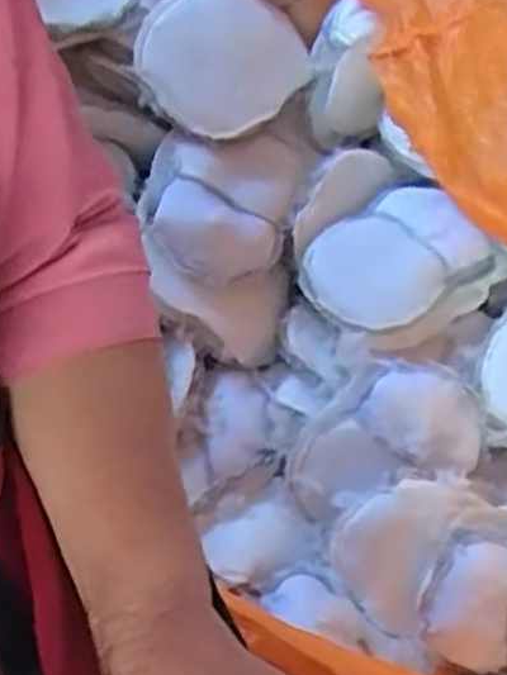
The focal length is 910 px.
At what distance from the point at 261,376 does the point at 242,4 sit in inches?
13.31

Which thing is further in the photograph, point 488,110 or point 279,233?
point 279,233

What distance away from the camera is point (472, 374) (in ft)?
2.70

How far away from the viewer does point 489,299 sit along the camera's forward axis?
87.9 centimetres

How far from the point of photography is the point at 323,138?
0.96m

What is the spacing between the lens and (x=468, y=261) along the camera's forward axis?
0.84 meters

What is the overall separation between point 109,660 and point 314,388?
20.80 inches

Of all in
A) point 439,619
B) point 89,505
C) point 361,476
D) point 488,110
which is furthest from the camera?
point 361,476

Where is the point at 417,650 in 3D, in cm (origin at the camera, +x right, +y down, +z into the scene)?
(14.2, 26.9, 75.8)

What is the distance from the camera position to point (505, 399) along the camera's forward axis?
0.81m

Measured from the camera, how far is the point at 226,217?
84.9 cm

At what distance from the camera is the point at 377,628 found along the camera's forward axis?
2.533 ft

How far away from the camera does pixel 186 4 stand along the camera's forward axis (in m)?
0.86

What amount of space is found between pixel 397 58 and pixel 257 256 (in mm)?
365

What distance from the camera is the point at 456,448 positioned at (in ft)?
2.59

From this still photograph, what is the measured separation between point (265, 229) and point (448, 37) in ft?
1.23

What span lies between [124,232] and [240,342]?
442 mm

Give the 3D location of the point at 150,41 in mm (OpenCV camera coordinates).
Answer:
(-93, -262, 857)

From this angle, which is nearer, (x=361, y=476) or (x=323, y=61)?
(x=361, y=476)

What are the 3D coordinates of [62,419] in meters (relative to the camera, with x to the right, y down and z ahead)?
(-0.079, 0.034, 0.372)

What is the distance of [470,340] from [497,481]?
0.431ft

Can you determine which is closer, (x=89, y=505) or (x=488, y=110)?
(x=89, y=505)

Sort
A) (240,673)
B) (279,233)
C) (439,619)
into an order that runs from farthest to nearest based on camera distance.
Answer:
(279,233) → (439,619) → (240,673)
